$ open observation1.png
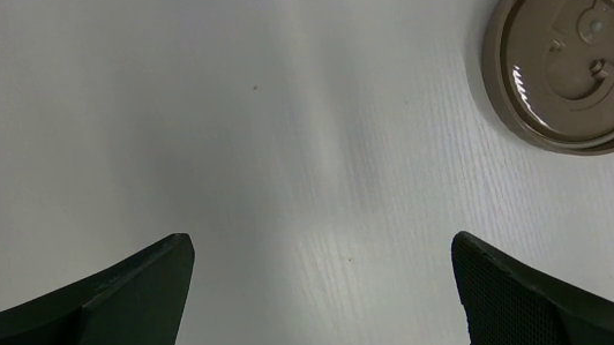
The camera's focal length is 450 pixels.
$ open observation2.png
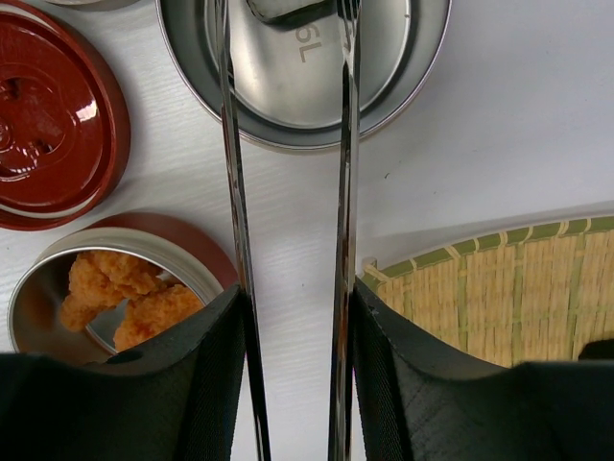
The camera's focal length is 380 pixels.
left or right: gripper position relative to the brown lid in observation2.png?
Right.
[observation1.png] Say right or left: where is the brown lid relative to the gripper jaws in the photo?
Right.
